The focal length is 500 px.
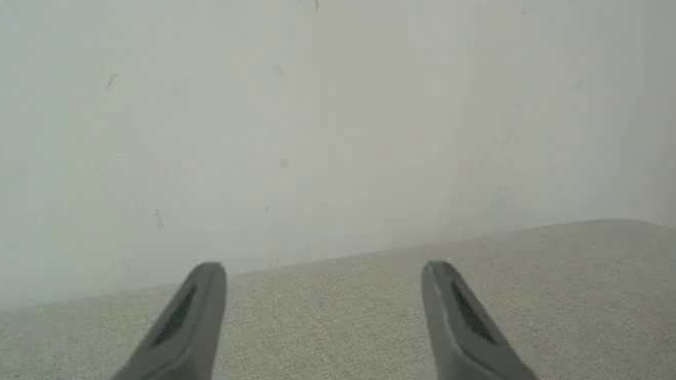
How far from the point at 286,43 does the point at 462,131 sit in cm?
24.1

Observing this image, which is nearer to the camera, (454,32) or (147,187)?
(147,187)

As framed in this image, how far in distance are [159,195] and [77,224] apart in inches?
2.87

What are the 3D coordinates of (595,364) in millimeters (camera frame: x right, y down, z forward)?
(149, 102, 288)

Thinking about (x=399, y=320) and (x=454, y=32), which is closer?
(x=399, y=320)

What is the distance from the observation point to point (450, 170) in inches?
23.86

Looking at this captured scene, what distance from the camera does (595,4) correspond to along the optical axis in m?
0.61

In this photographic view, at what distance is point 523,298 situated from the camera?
361 mm

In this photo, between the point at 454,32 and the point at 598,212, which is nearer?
the point at 454,32

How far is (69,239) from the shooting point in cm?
44.2

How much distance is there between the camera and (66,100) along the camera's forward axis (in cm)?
40.2

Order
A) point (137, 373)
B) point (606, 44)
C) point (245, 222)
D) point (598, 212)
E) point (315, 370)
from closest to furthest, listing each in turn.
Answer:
point (137, 373) → point (315, 370) → point (245, 222) → point (606, 44) → point (598, 212)

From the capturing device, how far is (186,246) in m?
0.49

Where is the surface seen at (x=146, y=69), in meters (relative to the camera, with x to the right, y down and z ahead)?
(-0.159, -0.099, 0.419)

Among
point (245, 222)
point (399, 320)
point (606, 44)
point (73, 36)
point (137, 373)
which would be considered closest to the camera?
point (137, 373)

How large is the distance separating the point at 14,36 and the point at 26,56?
0.052ft

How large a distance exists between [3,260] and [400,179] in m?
0.40

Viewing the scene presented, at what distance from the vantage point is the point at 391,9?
49.6 cm

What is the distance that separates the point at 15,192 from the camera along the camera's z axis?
41.0 cm

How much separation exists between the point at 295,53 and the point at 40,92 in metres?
0.21

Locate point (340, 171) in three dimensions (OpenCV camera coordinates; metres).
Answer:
(0.002, -0.019, 0.539)

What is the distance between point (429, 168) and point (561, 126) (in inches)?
8.26

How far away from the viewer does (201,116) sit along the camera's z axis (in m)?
0.45
